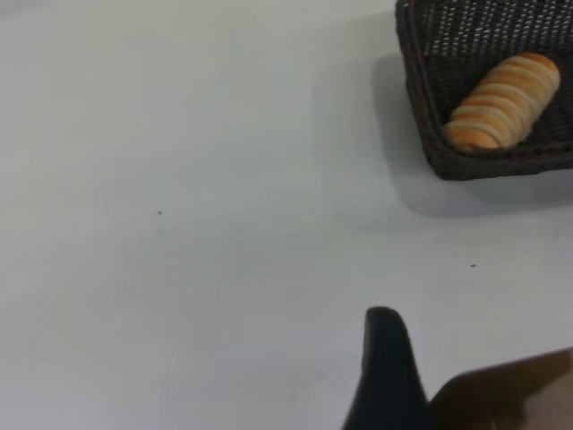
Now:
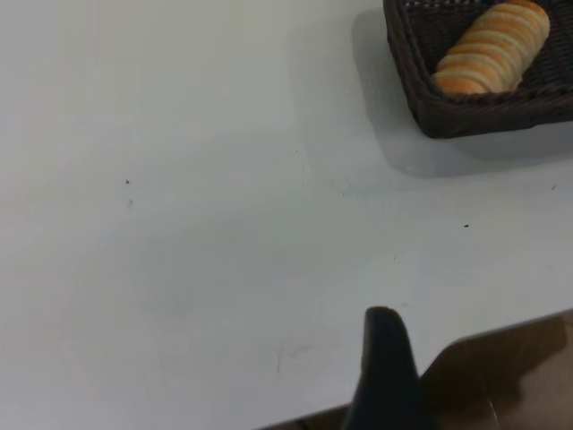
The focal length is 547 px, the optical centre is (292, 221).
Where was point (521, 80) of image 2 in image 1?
[530, 130]
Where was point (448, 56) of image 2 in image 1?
[463, 107]
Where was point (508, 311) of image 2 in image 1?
[510, 348]
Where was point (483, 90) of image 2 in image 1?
[494, 142]
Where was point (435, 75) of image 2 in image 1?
[449, 125]
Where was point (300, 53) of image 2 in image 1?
[323, 93]
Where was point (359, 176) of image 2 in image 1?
[374, 213]
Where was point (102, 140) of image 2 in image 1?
[138, 170]
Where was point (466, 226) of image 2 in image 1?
[473, 265]
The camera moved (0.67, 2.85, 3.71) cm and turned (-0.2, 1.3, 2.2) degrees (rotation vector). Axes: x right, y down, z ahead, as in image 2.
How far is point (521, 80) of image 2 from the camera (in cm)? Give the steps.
In image 1: (530, 130)
Lens distortion: small
Corrected for the turn = (530, 130) rotated by (0.2, -1.3, -2.2) degrees = (512, 120)
Shift in y = 120 − 80 = 40 px
Pixels from centre = 120 − 221 = -101 px
Depth = (focal length × move down − pixels from centre × move ahead) ÷ shift = (547 × 2.85 − (-101) × 3.71) ÷ 40 = (1558.95 − (-374.71)) ÷ 40 = 1933.66 ÷ 40 = 48.3 cm
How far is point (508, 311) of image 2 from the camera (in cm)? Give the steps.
In image 1: (510, 348)
Lens distortion: small
Corrected for the turn = (510, 348) rotated by (0.2, -1.3, -2.2) degrees = (500, 337)
Shift in y = 337 − 311 = 26 px
Pixels from centre = 337 − 221 = 116 px
Depth = (focal length × move down − pixels from centre × move ahead) ÷ shift = (547 × 2.85 − 116 × 3.71) ÷ 26 = (1558.95 − 430.36) ÷ 26 = 1128.59 ÷ 26 = 43.4 cm
